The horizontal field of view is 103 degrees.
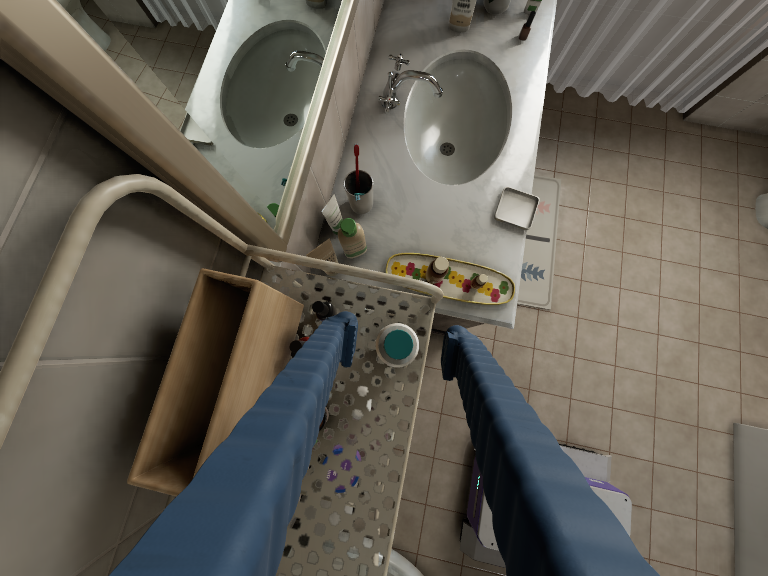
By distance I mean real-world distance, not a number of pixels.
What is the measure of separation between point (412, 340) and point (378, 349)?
0.050m

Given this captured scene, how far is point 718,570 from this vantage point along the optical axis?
4.341 feet

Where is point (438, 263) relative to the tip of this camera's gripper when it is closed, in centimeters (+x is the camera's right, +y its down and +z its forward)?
(10.6, -10.9, 37.7)

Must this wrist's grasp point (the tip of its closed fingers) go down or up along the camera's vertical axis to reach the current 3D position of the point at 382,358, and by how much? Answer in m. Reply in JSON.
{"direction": "down", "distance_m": 0.030}

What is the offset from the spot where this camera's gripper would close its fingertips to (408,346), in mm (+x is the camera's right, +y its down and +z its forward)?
(12, 10, 37)

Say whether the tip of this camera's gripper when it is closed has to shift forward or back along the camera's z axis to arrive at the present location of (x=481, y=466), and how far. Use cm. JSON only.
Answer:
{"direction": "back", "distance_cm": 16.6}

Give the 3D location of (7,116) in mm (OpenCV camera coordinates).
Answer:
(-214, -97, 172)

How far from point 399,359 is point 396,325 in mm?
48

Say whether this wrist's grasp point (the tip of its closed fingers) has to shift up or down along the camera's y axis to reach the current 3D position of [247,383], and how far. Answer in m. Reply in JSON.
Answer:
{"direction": "down", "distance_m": 0.047}

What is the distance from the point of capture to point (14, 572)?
22.7 centimetres

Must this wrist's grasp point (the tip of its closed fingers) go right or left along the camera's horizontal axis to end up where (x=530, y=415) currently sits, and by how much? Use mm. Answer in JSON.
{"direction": "right", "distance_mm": 47}

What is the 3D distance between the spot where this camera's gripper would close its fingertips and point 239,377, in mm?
162

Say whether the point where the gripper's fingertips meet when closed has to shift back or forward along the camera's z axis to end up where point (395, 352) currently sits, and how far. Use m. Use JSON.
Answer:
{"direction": "forward", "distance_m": 0.036}

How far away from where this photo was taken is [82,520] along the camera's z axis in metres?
0.276

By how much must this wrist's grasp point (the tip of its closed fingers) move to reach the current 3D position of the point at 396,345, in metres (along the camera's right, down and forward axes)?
(-0.001, 0.009, 0.037)

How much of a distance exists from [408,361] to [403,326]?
0.042 meters

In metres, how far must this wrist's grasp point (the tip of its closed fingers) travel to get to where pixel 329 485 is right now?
0.262

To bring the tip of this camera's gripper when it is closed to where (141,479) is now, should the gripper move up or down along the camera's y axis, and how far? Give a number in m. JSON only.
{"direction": "down", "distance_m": 0.113}

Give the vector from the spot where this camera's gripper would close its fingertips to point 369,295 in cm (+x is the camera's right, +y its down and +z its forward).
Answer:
(-3.7, -4.3, 17.0)

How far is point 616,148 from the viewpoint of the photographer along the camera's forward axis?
1.733m
